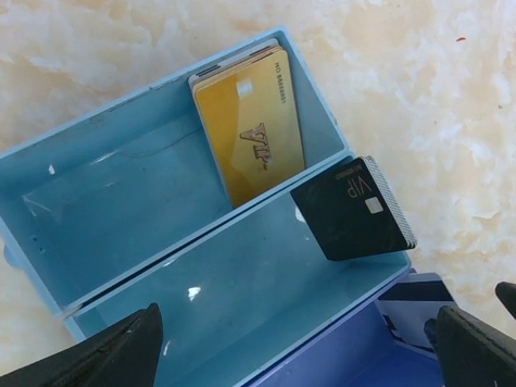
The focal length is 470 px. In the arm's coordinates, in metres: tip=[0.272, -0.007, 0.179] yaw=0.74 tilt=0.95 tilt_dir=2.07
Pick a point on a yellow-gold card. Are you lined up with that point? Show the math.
Yellow-gold card: at (243, 99)
Spot straight below the gripper: (218, 297)
Gap right in the image ≈ 0.003 m
Gap up in the image ≈ 0.107 m
Image right, in the arm's axes = (cos(yaw), sin(yaw)) = (cos(0.74), sin(0.74)) = (0.738, 0.674)
Image up, in the arm's axes = (-sin(yaw), cos(yaw)) = (-0.674, 0.738)
Move = gap right * image right + gap up * image up = 0.003 * (0.738, 0.674) + 0.107 * (-0.674, 0.738) = (-0.070, 0.081) m
Target = tip + move = (0.272, -0.007) + (-0.070, 0.081) = (0.202, 0.074) m
Length of the move = sqrt((-0.070)^2 + 0.081^2) = 0.107 m
Lined up (within 0.02 m)? 0.107 >= 0.02, so no
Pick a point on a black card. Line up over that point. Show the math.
Black card: at (345, 202)
Spot straight below the gripper: (218, 297)
Gap right in the image ≈ 0.064 m
Gap up in the image ≈ 0.055 m
Image right, in the arm's axes = (cos(yaw), sin(yaw)) = (cos(0.74), sin(0.74)) = (0.738, 0.674)
Image up, in the arm's axes = (-sin(yaw), cos(yaw)) = (-0.674, 0.738)
Move = gap right * image right + gap up * image up = 0.064 * (0.738, 0.674) + 0.055 * (-0.674, 0.738) = (0.010, 0.084) m
Target = tip + move = (0.272, -0.007) + (0.010, 0.084) = (0.282, 0.077) m
Length of the move = sqrt(0.010^2 + 0.084^2) = 0.085 m
Lined up already (within 0.02 m)? 0.085 >= 0.02, so no
